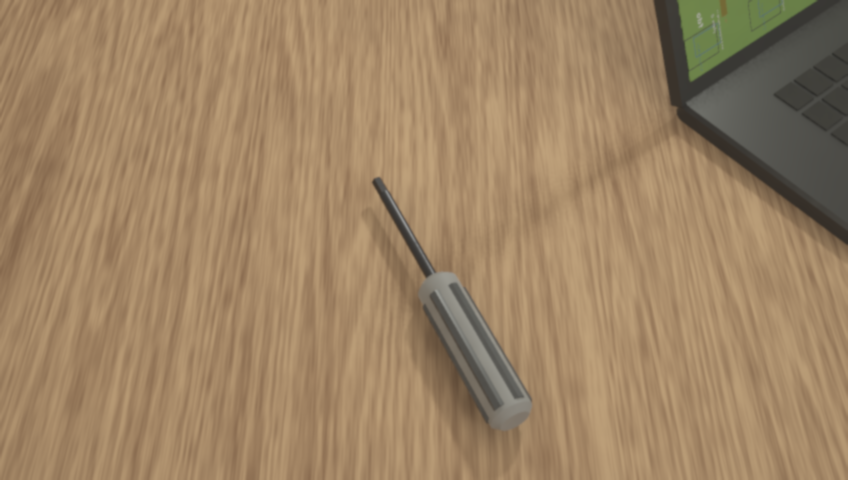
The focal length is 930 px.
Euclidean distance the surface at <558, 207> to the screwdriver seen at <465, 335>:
0.106 m
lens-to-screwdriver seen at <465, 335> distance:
0.399 m
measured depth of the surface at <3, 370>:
0.397 m
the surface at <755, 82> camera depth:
0.522 m
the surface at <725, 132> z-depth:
0.496 m
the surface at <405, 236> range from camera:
0.439 m
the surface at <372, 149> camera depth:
0.489 m
